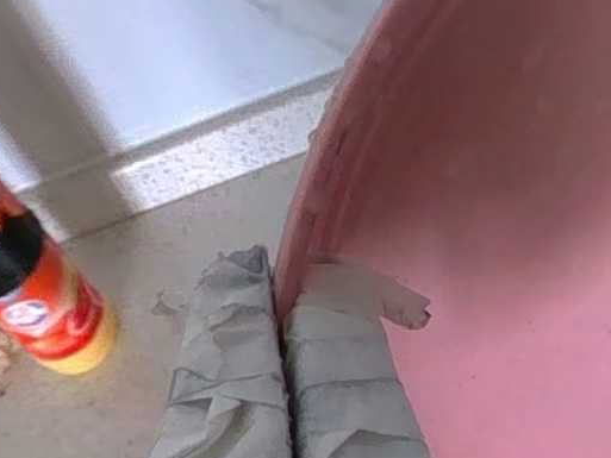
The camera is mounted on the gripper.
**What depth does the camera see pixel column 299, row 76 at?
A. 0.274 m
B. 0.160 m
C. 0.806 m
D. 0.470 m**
D.

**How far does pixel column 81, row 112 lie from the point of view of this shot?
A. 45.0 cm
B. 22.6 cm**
A.

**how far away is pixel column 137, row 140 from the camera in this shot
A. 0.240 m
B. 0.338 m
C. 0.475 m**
C.

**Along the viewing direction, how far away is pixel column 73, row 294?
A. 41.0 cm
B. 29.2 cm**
A.

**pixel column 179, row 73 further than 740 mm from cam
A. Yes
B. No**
B.

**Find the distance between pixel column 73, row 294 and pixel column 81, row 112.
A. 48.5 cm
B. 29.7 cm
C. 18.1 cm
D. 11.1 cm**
D.

